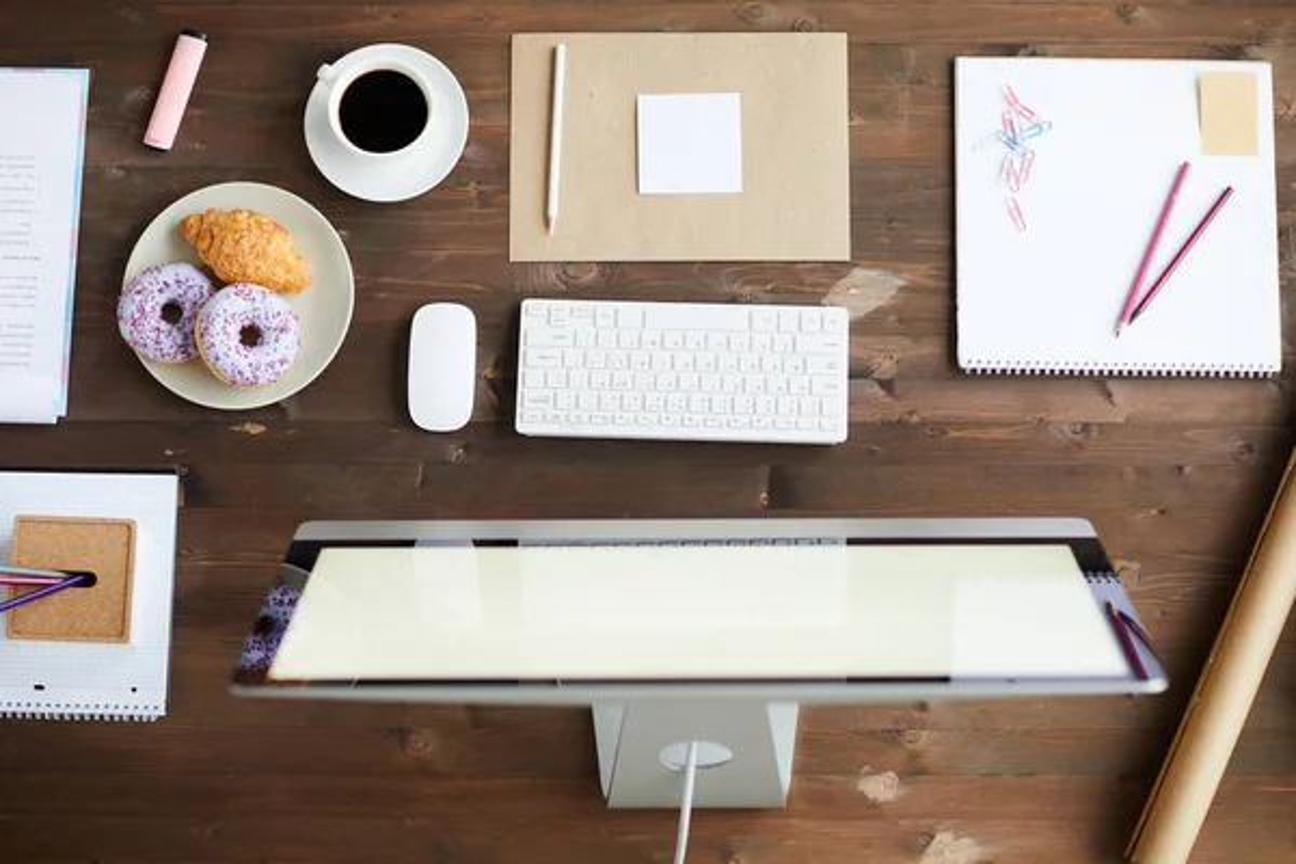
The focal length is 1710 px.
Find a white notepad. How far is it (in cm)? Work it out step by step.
Pixel: (1111, 223)
Edge pixels: (955, 85), (1275, 370)
Apparent size = √((1275 − 955)² + (370 − 85)²) = 429 px
Actual size ≈ 38.1 cm
Distance = focal length × actual size ÷ apparent size = 1710 × 38.1 ÷ 429 = 151.9 cm
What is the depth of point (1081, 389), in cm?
153.0
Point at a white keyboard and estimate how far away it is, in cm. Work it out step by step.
Pixel: (685, 370)
Edge pixels: (521, 366), (845, 379)
Apparent size = √((845 − 521)² + (379 − 366)²) = 324 px
Actual size ≈ 28.4 cm
Distance = focal length × actual size ÷ apparent size = 1710 × 28.4 ÷ 324 = 149.9 cm
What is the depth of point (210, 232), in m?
1.473
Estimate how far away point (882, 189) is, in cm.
154.4
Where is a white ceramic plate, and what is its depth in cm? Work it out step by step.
Pixel: (305, 305)
Edge pixels: (230, 184), (286, 398)
Apparent size = √((286 − 230)² + (398 − 184)²) = 221 px
Actual size ≈ 19.5 cm
Distance = focal length × actual size ÷ apparent size = 1710 × 19.5 ÷ 221 = 150.9 cm
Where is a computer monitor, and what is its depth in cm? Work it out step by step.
Pixel: (694, 629)
Edge pixels: (253, 629), (1141, 629)
Apparent size = 1141 − 253 = 888 px
Actual size ≈ 60.6 cm
Distance = focal length × actual size ÷ apparent size = 1710 × 60.6 ÷ 888 = 116.7 cm
